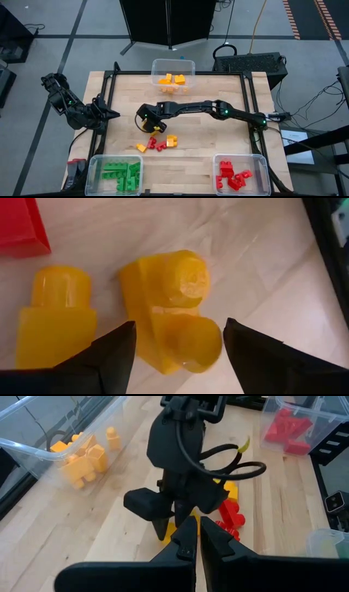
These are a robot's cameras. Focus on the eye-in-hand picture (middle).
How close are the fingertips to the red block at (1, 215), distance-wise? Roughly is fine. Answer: That's about 4 inches.
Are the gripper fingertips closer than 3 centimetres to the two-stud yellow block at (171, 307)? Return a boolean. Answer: true
